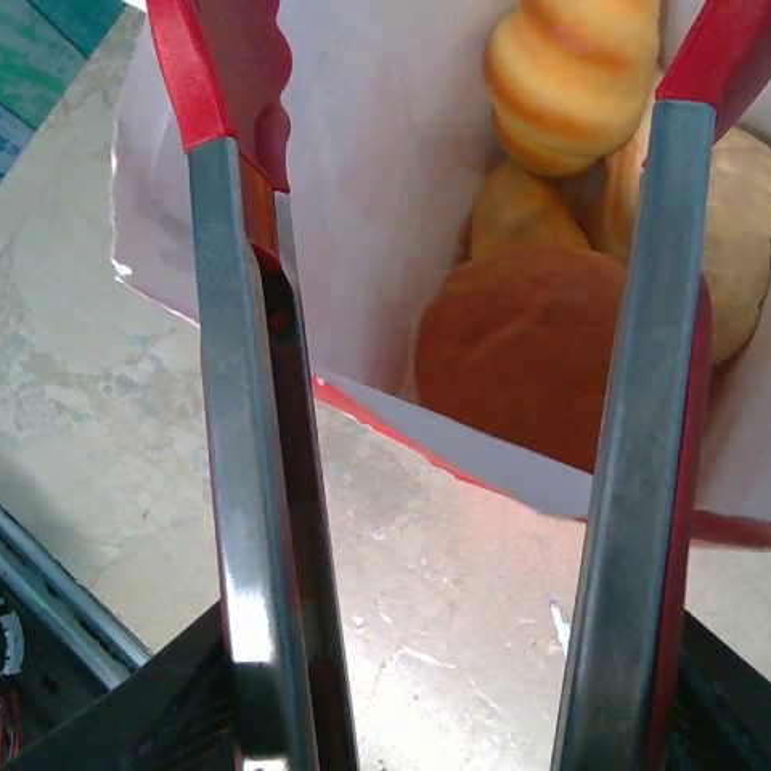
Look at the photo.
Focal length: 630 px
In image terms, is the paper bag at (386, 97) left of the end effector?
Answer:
yes
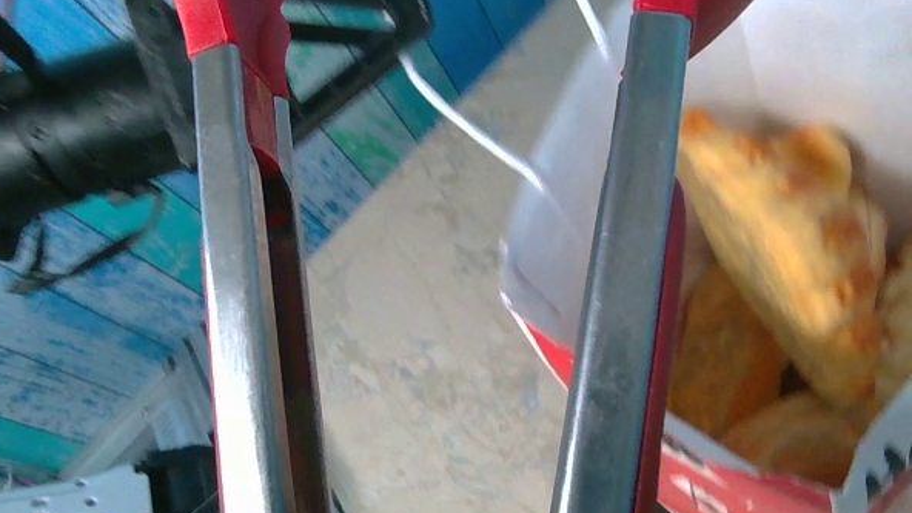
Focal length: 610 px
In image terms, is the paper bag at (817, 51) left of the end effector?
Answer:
no
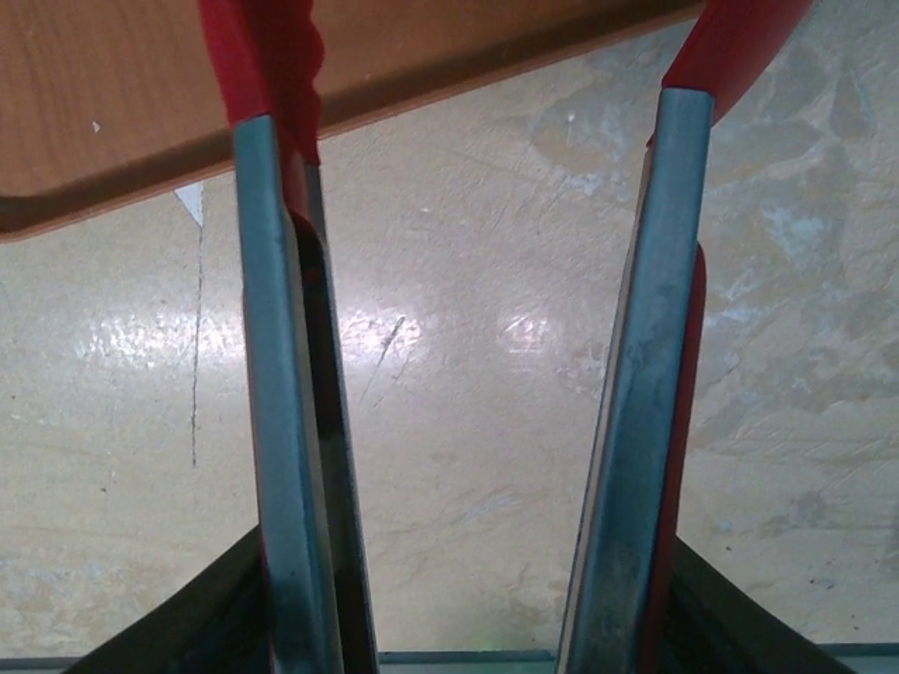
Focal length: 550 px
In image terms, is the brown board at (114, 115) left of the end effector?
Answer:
yes
